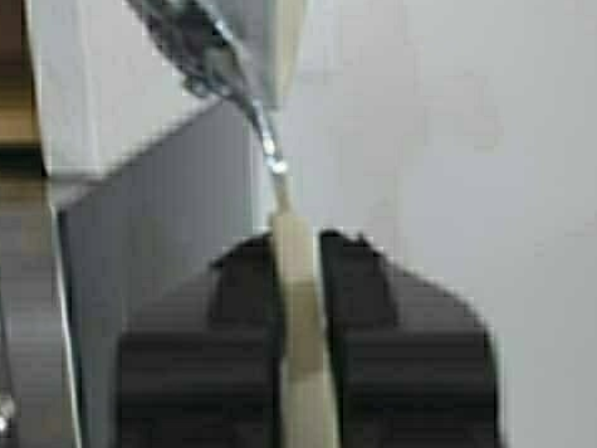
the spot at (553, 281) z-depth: 114.1 centimeters.
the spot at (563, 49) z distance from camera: 105.3 centimeters.
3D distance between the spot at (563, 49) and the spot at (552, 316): 36.6 centimeters.
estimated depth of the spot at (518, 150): 109.4 centimeters.
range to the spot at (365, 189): 112.7 centimeters.
